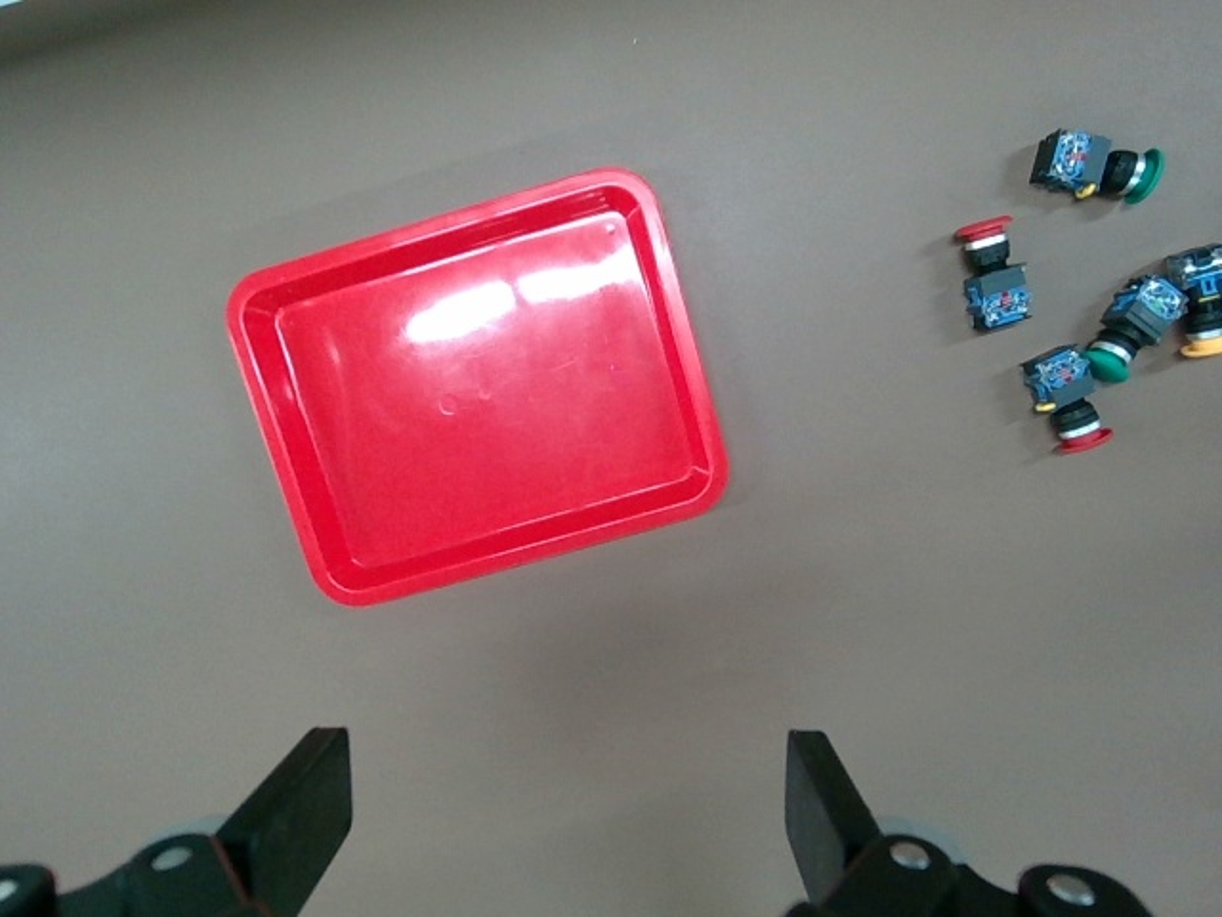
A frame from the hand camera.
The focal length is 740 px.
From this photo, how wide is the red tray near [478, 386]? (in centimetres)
About 32.9 centimetres.
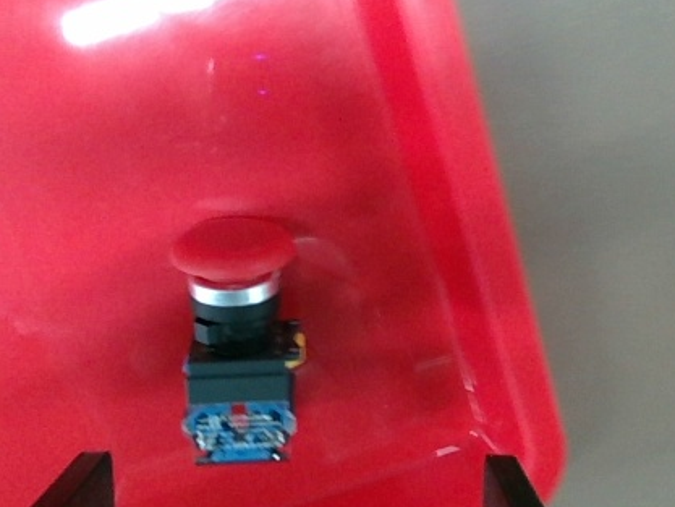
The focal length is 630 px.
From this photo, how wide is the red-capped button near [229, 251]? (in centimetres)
About 4.0 centimetres.
